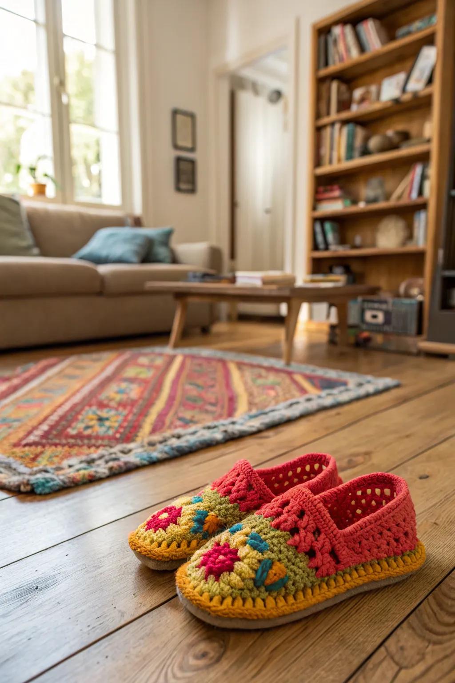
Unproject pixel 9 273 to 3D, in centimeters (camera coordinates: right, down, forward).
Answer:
(-101, -31, 222)

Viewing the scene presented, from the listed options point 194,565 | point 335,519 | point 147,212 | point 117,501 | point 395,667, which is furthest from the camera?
point 147,212

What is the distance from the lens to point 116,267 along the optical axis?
8.63 ft

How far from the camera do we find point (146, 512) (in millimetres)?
777

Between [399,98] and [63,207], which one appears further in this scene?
[63,207]

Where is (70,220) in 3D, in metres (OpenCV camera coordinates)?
(-1.01, -0.78, 3.09)

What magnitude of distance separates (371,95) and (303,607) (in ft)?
10.3

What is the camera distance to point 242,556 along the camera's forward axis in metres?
0.53

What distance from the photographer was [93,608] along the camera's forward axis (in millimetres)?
545

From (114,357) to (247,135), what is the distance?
2.96 metres

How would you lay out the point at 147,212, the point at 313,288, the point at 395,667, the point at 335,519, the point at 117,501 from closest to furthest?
1. the point at 395,667
2. the point at 335,519
3. the point at 117,501
4. the point at 313,288
5. the point at 147,212

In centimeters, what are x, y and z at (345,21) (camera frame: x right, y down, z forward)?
(73, -199, 298)

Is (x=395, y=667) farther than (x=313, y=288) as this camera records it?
No

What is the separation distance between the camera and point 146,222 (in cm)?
377

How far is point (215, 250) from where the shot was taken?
3.17 m

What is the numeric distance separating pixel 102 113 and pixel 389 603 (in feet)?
12.6

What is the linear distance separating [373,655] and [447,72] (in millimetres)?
2792

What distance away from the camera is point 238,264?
448 cm

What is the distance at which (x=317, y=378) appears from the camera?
5.71 feet

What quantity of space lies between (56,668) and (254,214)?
4.25 meters

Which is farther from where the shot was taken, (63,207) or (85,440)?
(63,207)

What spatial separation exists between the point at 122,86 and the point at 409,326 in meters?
2.84

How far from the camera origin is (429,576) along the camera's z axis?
0.61 meters
